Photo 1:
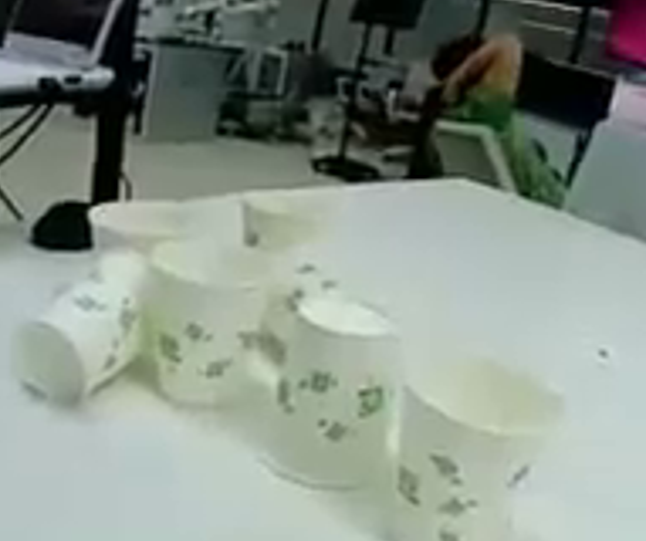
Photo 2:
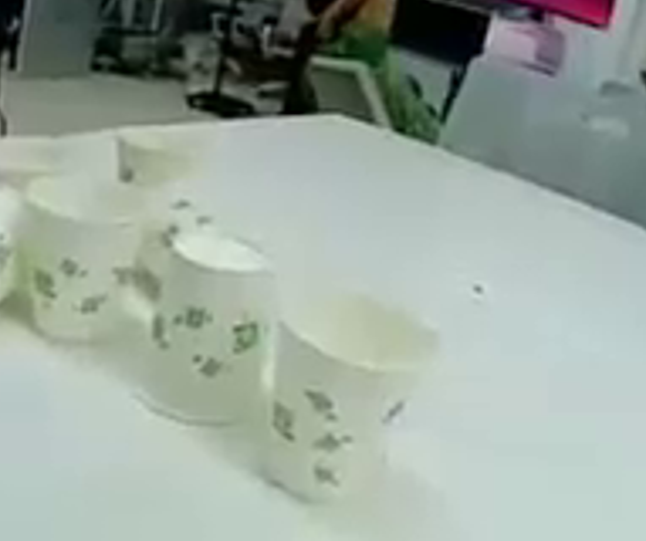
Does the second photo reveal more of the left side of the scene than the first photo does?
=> no
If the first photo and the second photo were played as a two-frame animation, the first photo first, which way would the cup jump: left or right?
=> left
